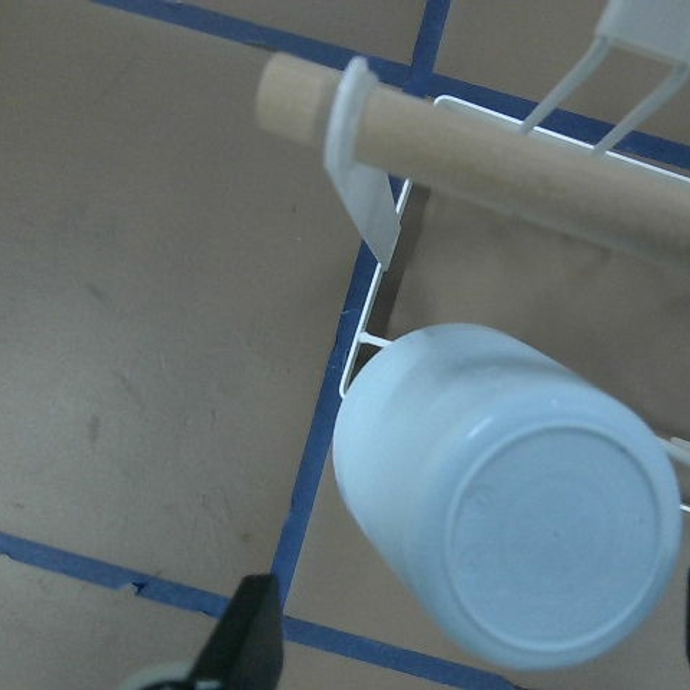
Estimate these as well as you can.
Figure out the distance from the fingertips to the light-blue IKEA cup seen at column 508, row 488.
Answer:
approximately 4.5 cm
